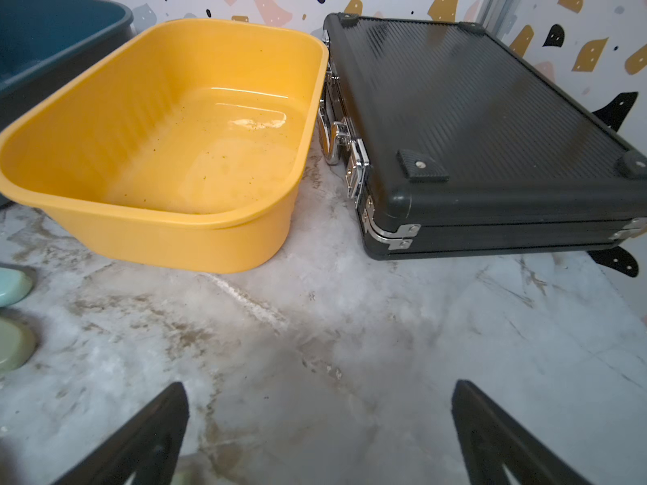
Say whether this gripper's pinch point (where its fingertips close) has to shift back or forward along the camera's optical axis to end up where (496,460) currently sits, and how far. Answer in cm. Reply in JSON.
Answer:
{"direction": "back", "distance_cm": 1.7}

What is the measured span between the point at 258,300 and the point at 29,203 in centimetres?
11.5

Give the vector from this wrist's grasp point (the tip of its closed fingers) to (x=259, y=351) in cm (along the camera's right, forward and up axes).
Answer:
(-3.6, 6.0, -0.8)

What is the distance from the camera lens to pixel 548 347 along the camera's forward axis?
17.2 cm

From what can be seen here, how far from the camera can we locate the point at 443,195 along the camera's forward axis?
15.3cm

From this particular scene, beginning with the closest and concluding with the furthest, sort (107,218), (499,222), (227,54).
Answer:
(107,218) < (499,222) < (227,54)

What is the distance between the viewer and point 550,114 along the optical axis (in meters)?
0.220

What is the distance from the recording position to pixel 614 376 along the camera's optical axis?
6.50 inches

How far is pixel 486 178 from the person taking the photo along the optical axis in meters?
0.166

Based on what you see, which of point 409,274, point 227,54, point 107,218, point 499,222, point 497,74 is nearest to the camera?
point 107,218

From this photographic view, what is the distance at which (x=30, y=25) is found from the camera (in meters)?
0.285

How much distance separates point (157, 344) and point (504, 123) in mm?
273

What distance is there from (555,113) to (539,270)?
0.120 m

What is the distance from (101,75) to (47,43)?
200mm

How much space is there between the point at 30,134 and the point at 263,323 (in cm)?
16.5

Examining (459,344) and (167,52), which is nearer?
(459,344)

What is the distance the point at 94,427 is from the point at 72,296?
0.248 ft

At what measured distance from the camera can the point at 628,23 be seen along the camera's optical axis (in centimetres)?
23.7

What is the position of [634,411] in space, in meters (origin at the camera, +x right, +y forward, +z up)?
(0.175, 0.155, -0.089)

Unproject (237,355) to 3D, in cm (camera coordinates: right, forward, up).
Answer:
(-4.8, 15.3, -5.9)

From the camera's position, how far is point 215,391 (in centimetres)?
14.2

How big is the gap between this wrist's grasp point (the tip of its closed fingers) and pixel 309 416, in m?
0.055

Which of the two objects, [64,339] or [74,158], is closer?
[64,339]

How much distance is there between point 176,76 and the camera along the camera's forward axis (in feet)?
0.890

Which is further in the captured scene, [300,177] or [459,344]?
[459,344]

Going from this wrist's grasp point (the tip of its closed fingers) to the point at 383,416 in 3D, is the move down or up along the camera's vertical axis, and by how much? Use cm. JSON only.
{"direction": "down", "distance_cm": 3.4}

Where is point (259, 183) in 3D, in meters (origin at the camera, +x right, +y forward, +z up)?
(-0.054, 0.228, 0.046)
